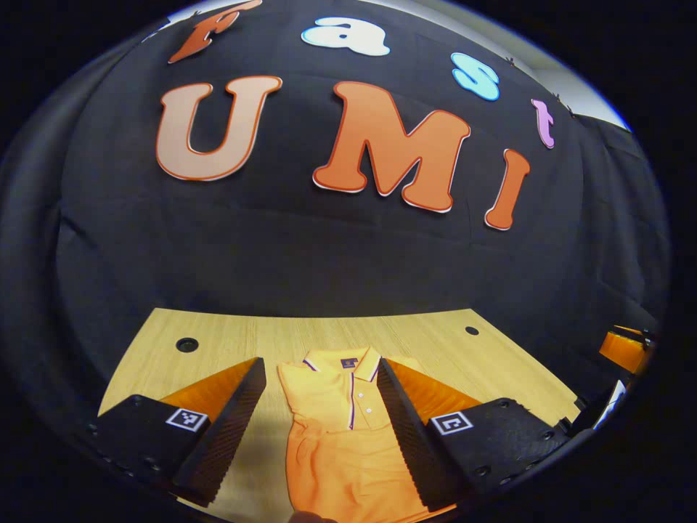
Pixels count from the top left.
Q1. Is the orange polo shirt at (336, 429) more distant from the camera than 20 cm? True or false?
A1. true

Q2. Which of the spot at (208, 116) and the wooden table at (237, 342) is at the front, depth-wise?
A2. spot at (208, 116)

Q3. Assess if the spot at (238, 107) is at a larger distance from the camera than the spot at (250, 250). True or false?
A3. false

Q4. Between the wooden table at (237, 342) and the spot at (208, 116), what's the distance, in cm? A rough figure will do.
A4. 60

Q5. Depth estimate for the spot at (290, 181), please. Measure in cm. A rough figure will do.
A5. 47

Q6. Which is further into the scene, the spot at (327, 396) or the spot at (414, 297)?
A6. spot at (414, 297)

